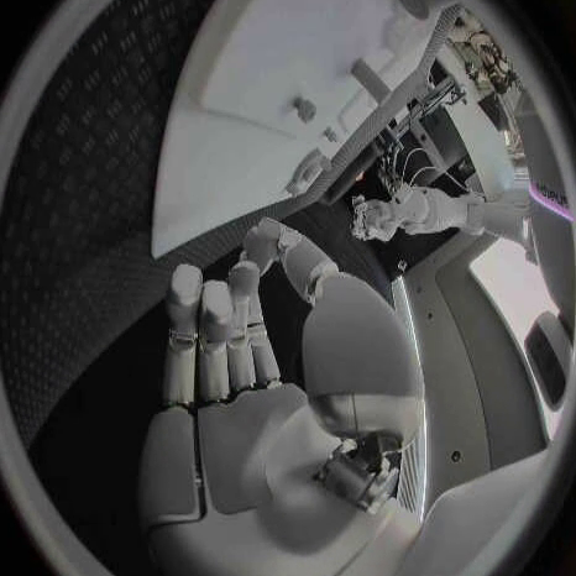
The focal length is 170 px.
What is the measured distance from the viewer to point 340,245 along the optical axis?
5.834 feet

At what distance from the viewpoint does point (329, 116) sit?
0.541 ft

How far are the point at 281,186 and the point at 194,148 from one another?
0.630ft

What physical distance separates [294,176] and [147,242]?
0.748 feet

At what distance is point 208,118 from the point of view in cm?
6.7

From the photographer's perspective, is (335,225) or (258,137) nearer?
(258,137)

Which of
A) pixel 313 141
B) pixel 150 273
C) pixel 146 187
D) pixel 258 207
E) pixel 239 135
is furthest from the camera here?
pixel 258 207

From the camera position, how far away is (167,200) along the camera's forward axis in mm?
88

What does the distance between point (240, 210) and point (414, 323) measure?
10.998 feet

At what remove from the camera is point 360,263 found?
6.754ft

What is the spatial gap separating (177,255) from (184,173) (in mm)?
91

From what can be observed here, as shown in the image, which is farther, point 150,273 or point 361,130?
point 361,130

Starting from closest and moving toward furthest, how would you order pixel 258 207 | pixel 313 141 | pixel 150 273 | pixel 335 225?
pixel 150 273
pixel 313 141
pixel 258 207
pixel 335 225

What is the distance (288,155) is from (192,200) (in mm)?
128

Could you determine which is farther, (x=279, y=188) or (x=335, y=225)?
(x=335, y=225)

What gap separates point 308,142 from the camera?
7.55 inches

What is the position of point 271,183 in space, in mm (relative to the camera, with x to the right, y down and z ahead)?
(-22, -114, 211)

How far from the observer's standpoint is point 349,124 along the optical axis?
224 millimetres

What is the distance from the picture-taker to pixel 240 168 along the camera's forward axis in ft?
0.428

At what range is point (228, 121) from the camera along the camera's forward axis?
0.259 ft

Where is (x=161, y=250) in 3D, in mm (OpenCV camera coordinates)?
(-110, -27, 119)

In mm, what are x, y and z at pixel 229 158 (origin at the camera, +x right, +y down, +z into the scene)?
(-44, -79, 108)
